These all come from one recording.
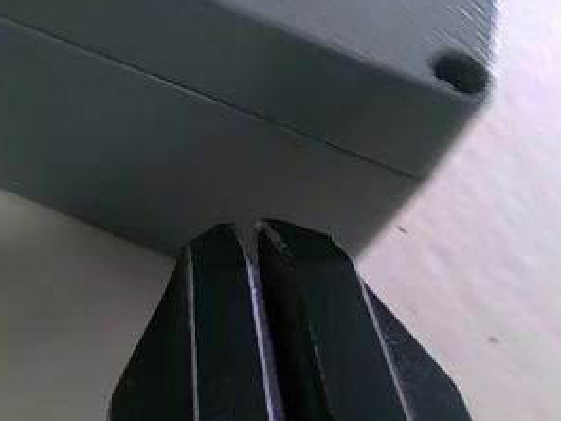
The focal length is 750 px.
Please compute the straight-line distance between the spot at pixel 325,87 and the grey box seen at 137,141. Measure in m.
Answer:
0.029 meters
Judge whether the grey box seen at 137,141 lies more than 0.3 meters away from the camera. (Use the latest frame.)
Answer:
no
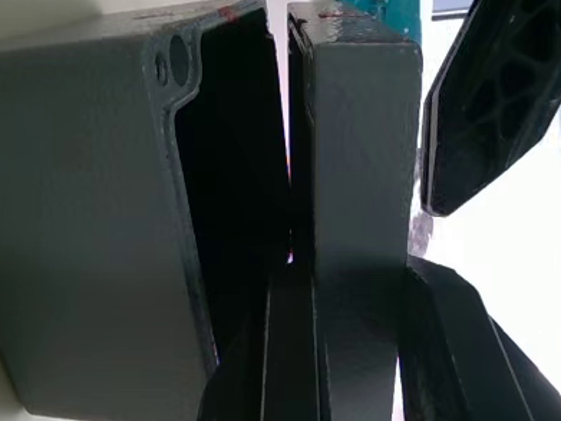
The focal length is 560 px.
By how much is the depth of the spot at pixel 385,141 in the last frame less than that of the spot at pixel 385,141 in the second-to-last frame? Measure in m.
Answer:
0.020 meters
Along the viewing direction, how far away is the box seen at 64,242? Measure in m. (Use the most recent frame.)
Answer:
0.089 meters
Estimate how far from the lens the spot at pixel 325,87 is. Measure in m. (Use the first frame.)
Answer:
0.096 meters
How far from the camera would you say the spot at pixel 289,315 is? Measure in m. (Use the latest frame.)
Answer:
0.076 meters
